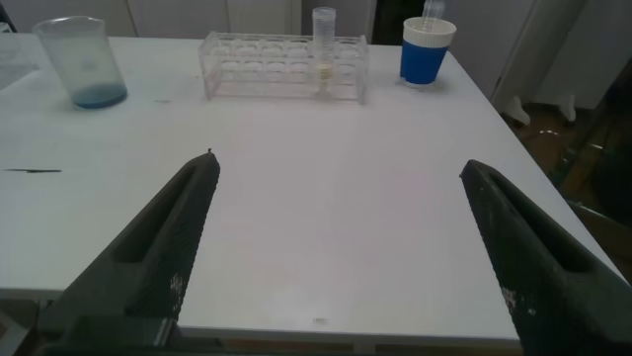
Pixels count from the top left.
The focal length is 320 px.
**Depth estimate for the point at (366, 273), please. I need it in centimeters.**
27.0 cm

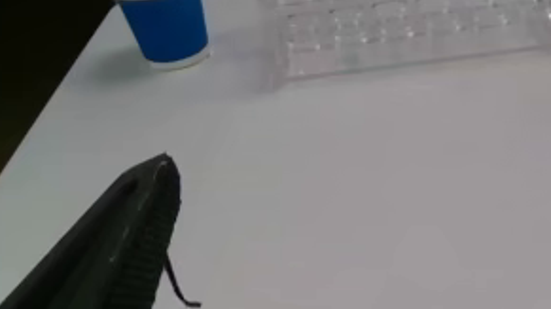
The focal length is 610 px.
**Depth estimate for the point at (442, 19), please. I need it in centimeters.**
47.0 cm

